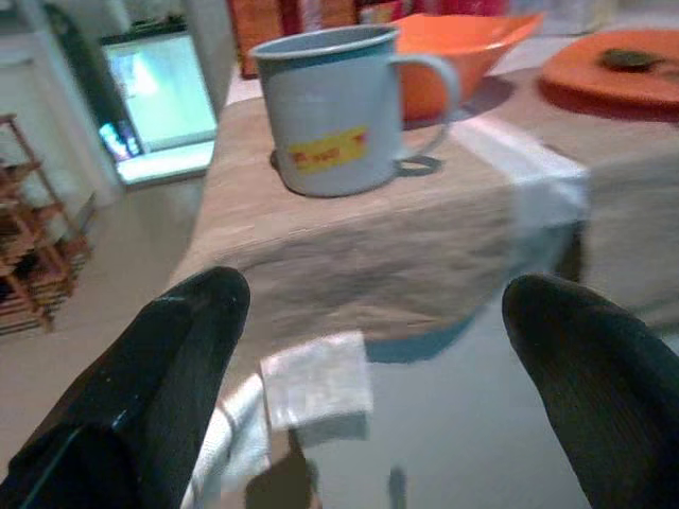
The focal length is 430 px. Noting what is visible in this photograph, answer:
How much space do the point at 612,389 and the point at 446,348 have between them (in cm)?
27.6

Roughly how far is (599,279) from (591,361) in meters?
0.25

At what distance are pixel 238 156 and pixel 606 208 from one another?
25.3 centimetres

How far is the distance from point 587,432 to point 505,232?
196 mm

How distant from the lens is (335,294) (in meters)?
0.26

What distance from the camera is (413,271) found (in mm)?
254

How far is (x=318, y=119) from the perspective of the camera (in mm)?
223

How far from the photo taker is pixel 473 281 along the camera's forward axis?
0.883ft

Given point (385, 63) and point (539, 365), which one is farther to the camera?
point (385, 63)

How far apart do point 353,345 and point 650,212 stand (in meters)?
0.20

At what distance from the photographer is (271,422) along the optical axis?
0.888ft

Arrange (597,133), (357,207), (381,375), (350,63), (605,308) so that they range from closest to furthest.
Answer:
(605,308)
(350,63)
(357,207)
(597,133)
(381,375)

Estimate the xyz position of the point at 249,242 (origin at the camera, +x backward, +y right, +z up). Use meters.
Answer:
(-0.229, -0.052, 0.006)

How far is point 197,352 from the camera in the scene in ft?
0.24

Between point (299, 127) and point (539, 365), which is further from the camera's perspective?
point (299, 127)

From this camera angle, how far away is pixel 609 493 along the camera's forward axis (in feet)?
0.22

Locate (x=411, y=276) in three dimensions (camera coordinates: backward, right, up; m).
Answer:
(-0.256, 0.038, -0.014)

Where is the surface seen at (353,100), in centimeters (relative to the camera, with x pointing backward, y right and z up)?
(-22.0, 0.3, 7.8)

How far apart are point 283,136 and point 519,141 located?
0.16 meters

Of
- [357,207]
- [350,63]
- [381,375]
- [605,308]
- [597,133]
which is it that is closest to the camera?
[605,308]

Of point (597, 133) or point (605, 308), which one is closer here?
point (605, 308)

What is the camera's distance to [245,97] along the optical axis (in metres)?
0.51

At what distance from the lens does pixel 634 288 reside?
30.5 centimetres
